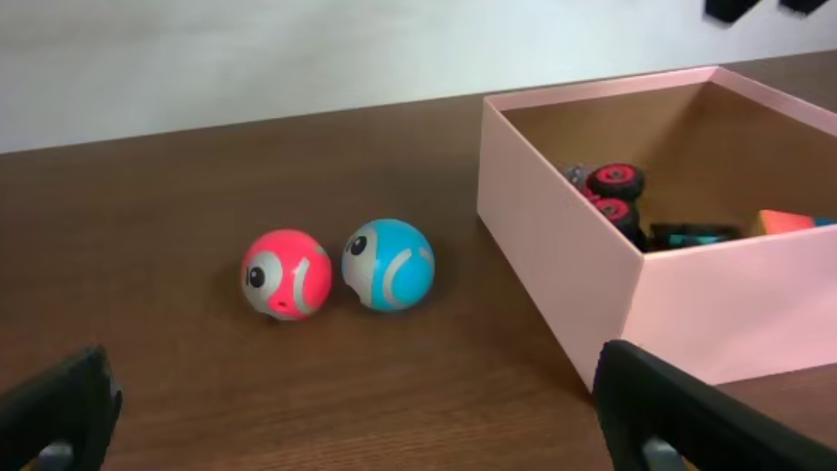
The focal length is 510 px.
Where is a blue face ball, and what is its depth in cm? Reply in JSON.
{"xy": [387, 258], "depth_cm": 30.1}
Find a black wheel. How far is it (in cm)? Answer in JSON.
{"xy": [615, 181], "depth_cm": 32.8}
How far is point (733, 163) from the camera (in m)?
0.377
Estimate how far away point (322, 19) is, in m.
0.568
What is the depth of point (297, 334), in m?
0.325
